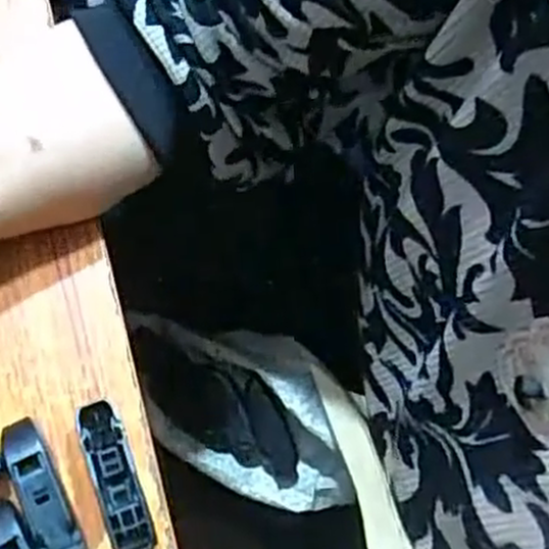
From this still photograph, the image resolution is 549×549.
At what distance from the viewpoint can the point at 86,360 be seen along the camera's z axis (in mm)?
324

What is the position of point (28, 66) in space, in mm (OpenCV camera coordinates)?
(-104, -88, 317)

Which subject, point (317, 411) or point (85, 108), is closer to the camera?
point (85, 108)

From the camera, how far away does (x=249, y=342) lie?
1.553 ft

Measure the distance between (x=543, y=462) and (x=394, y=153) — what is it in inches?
4.88

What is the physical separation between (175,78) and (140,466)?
0.15 metres

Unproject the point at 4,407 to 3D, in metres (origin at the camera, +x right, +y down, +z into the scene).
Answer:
(-0.109, 0.054, 0.315)

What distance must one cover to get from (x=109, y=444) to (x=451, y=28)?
0.19 metres

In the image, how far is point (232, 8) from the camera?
0.959ft

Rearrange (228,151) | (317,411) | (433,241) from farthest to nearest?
(317,411)
(228,151)
(433,241)

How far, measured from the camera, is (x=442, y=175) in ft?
0.92

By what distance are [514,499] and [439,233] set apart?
0.10 meters

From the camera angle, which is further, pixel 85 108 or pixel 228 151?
pixel 228 151

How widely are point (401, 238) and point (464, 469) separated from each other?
0.298ft

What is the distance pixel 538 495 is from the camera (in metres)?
0.29

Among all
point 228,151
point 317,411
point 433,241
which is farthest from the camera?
point 317,411

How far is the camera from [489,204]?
27.4 centimetres

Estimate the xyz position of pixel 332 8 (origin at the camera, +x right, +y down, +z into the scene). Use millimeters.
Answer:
(20, -91, 265)

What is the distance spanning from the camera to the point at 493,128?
25.4cm

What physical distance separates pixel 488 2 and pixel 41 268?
20.7 centimetres

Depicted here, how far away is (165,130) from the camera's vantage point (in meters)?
0.32

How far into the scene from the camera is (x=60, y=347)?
32.4cm
